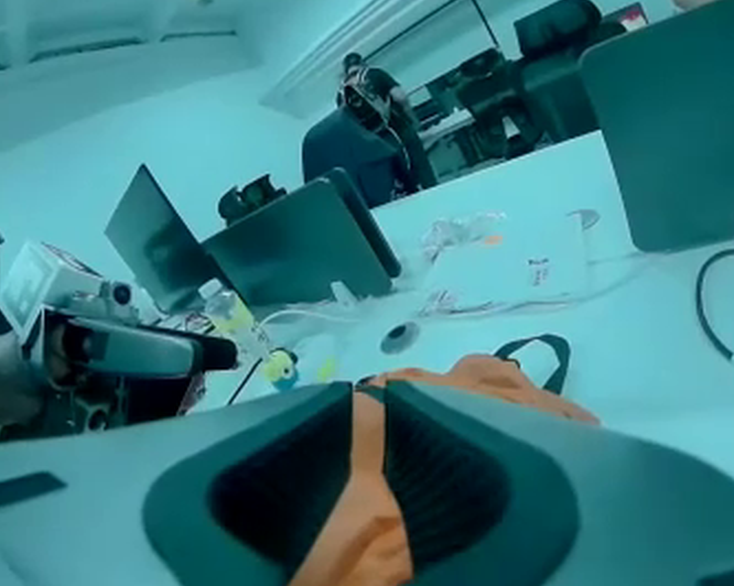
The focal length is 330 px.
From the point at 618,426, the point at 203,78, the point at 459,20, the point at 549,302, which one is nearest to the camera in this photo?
the point at 618,426

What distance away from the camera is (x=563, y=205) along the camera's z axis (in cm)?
52.9

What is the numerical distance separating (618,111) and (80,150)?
3.403 m

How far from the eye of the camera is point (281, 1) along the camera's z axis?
2663 mm

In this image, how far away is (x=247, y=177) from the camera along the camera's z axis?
10.206 feet

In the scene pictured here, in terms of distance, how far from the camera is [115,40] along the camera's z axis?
226.7 centimetres

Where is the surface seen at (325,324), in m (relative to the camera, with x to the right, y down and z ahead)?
(-0.082, 0.064, 0.663)

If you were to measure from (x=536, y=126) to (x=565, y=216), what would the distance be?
2.234 m

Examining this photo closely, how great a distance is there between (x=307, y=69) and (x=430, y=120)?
144.9 centimetres

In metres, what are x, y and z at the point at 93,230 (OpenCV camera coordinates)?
(-2.180, -0.398, 2.194)

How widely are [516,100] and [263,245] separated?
2.311 m

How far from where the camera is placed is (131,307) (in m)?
0.277

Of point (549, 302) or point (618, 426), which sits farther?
point (549, 302)

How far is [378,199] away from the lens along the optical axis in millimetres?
1263

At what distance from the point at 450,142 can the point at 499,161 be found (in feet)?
2.661

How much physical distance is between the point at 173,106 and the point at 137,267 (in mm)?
2698

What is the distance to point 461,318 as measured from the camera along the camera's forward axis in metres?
0.460

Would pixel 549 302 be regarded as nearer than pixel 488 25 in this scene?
Yes

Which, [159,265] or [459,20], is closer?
[159,265]

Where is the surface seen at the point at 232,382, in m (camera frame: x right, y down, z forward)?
(-0.246, 0.171, 0.604)

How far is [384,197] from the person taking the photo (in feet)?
4.097

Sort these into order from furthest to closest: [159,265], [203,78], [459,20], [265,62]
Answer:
[265,62], [203,78], [459,20], [159,265]

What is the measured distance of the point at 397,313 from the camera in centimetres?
56.0
